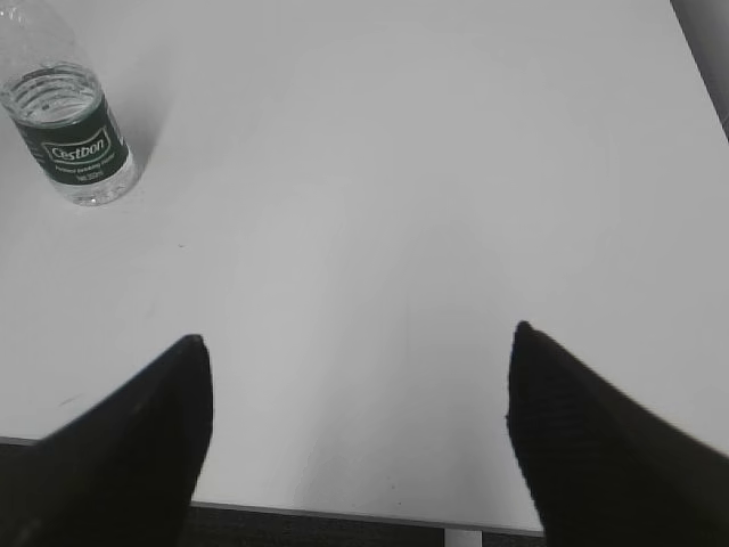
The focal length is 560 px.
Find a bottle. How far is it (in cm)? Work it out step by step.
Location: (51, 96)
Edges: (14, 122), (97, 78)
Size in the image = sqrt((97 - 14)^2 + (122 - 78)^2) = 94 px
Physical size ≈ 5.7 cm
Depth = focal length * physical size / size in the image = 560 * 5.7 / 94 = 34.0 cm
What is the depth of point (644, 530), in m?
0.069
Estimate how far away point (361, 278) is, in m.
0.387
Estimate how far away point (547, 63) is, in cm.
53.2
